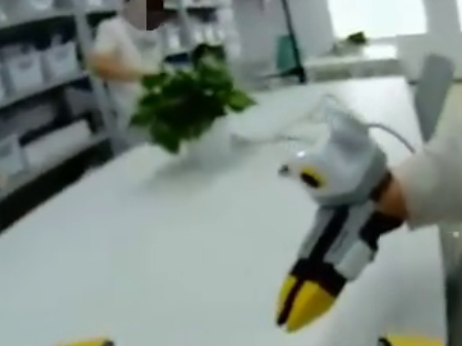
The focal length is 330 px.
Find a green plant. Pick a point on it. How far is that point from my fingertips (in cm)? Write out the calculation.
Where the fingertips would meet: at (249, 344), depth ≈ 11.6 cm
Green plant: at (183, 99), depth ≈ 83.6 cm
Ahead = object depth - fingertip depth = 83.6 - 11.6 = 72.0 cm
Right of the fingertips ≈ -15.6 cm
Down from the fingertips ≈ -30.6 cm
Distance = √(ahead² + right² + down²) = √(72.0² + (-15.6)² + (-30.6)²) = 79.8 cm
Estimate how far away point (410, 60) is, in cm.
432.3
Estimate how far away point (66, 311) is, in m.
0.466
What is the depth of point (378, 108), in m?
1.098
